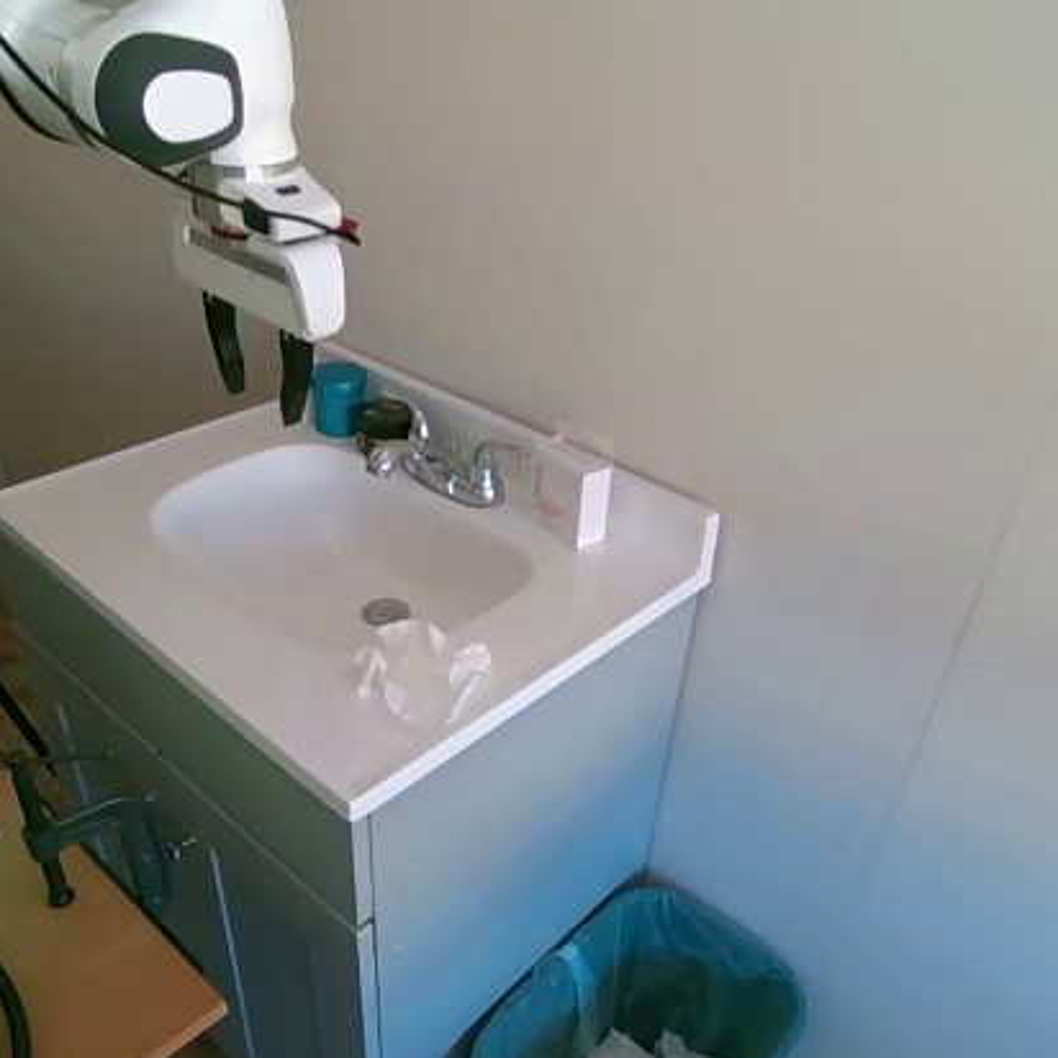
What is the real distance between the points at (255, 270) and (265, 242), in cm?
4.5
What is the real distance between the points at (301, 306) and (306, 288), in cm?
1.6
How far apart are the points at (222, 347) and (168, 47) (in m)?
0.286
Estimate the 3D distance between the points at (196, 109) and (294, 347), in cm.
20.1
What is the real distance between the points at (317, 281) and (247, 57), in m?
0.159
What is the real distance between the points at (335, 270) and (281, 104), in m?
0.125
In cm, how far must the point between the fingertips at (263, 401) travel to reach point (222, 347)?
6.0
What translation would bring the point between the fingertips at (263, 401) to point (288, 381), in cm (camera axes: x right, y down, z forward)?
3.6, -0.5, -6.0
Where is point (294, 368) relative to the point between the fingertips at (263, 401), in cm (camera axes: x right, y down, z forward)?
4.1, -1.5, -6.5
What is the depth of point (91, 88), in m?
0.671
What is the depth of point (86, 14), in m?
0.691
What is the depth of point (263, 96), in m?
0.745
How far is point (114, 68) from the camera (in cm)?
66.0
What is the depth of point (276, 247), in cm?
77.9
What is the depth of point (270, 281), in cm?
81.6
